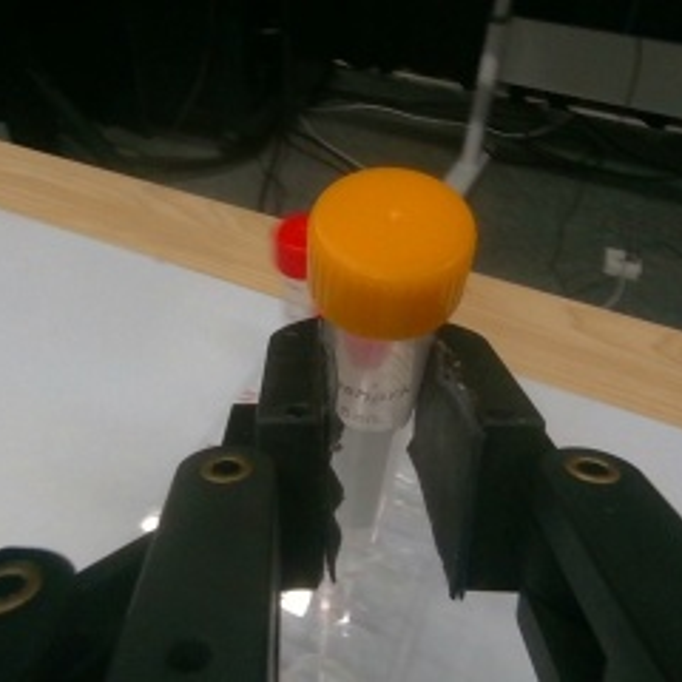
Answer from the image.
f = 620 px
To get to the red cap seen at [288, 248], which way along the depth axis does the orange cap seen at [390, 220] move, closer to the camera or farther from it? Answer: farther
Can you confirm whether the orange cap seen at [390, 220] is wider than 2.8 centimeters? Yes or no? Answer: no
